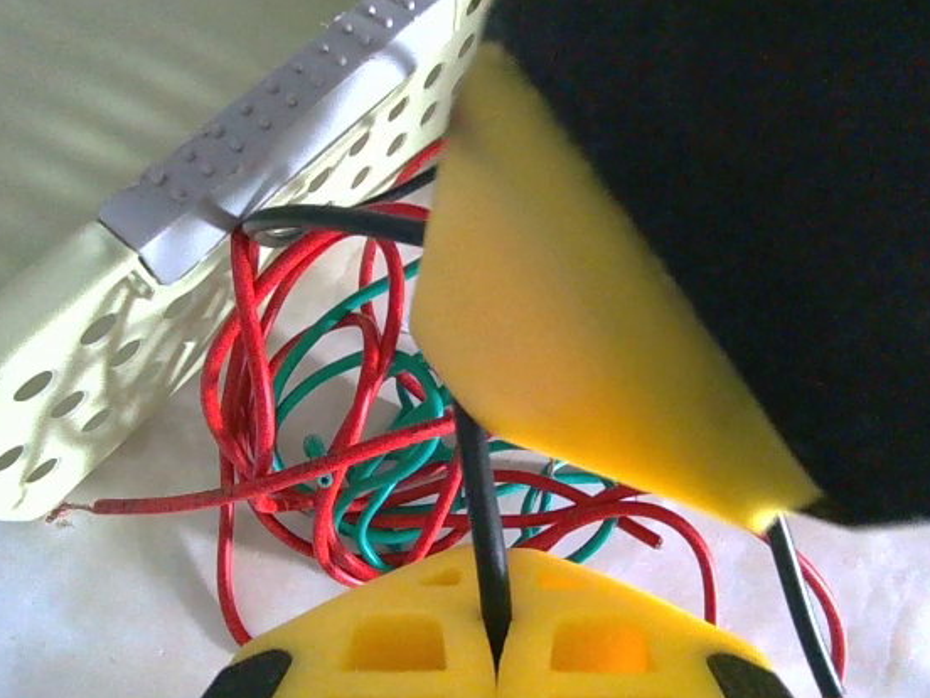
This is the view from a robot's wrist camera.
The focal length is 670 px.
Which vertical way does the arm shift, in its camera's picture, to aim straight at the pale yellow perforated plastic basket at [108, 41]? Up
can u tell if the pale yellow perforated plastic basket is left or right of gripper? Left
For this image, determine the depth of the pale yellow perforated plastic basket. 208 mm
